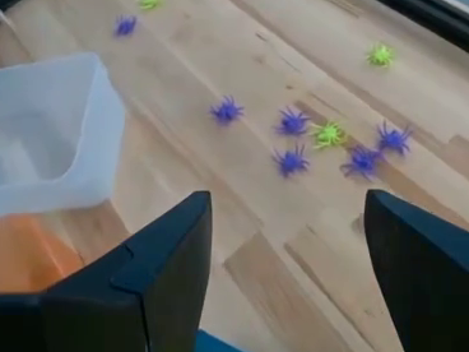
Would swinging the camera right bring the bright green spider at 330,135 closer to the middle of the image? yes
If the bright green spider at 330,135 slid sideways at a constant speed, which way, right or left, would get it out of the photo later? left
